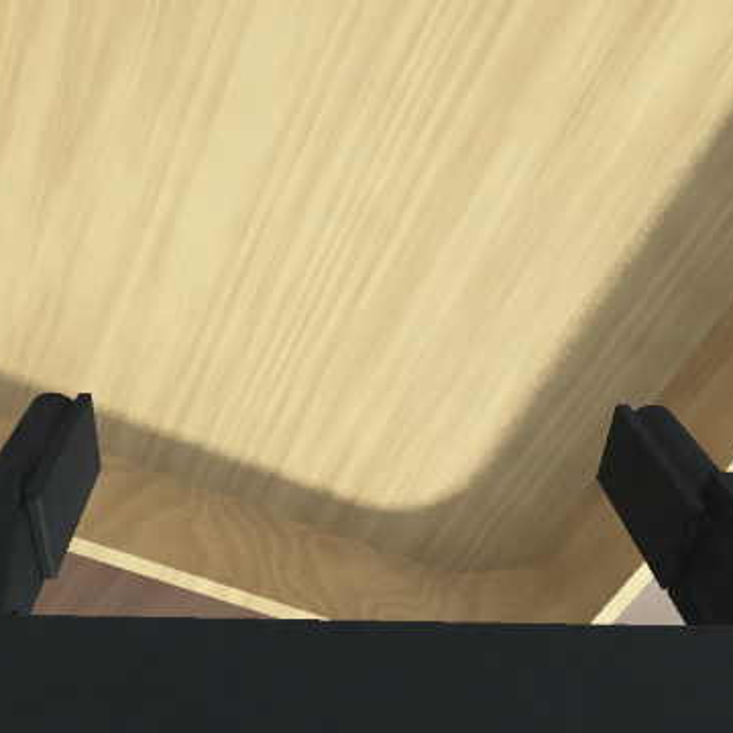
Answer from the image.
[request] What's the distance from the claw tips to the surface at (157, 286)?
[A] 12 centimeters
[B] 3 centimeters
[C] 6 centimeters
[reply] A
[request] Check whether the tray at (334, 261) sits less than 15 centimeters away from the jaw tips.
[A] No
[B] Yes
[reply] B
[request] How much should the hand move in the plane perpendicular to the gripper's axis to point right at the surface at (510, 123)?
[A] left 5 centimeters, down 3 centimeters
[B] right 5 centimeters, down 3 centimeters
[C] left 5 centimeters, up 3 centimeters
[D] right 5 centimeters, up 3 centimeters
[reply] D
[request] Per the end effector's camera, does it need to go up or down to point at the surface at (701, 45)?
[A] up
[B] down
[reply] A
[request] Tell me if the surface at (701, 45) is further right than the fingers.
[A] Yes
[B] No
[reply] A
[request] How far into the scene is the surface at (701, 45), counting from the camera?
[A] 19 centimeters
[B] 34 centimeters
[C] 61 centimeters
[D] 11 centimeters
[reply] A
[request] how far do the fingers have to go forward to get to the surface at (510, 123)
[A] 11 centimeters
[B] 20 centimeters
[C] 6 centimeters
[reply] A
